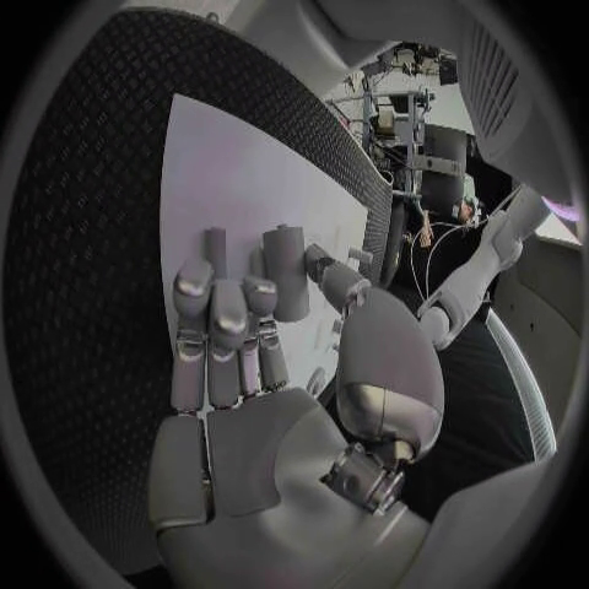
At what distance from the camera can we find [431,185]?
0.775m

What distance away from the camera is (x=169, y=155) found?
0.235 feet

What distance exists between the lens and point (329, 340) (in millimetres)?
331

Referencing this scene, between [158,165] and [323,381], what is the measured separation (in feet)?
1.218

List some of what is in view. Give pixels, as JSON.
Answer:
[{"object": "grey peg", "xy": [291, 269]}]

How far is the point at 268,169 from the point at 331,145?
126 millimetres

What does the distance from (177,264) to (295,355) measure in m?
0.190

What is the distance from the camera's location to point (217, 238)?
99 mm

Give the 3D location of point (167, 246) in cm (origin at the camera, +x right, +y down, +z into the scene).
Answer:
(-7.9, -2.4, 8.6)

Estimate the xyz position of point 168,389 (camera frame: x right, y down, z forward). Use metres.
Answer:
(-0.105, 0.067, 0.109)

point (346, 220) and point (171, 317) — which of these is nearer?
point (171, 317)

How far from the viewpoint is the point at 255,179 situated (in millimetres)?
124

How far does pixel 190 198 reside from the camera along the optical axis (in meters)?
0.090

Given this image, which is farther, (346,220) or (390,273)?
(390,273)

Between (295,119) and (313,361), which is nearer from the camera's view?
(295,119)

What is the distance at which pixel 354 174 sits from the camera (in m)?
0.260

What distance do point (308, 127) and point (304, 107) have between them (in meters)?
0.020

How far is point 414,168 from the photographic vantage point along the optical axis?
0.793 meters
